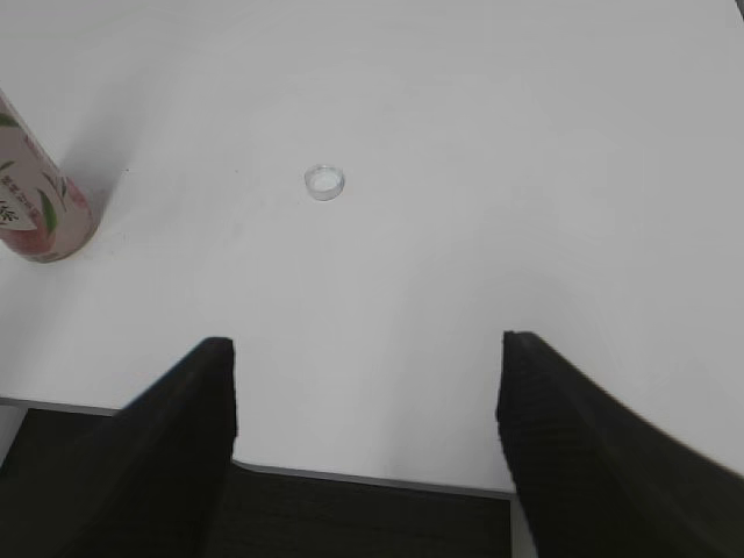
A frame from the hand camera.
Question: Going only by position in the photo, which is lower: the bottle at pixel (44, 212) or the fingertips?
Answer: The fingertips

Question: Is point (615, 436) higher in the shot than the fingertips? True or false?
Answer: False

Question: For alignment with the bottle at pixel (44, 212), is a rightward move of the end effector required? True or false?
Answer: False

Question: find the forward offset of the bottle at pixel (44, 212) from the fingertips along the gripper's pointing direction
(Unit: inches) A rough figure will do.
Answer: 11

